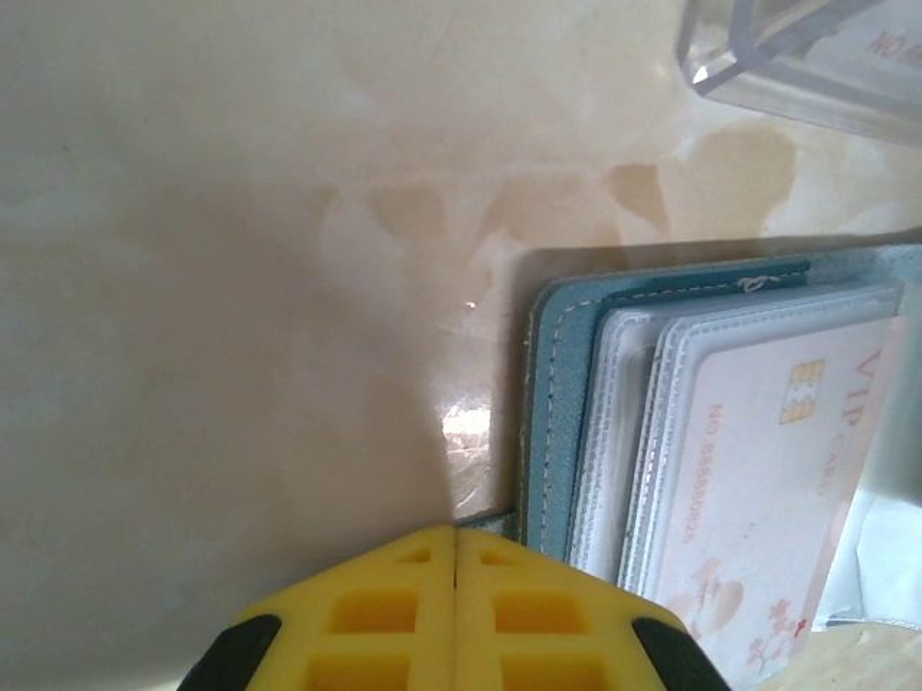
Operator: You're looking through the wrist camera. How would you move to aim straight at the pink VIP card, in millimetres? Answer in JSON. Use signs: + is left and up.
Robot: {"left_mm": -57, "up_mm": 18}
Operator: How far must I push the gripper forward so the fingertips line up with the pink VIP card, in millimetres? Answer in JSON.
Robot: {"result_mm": 15}
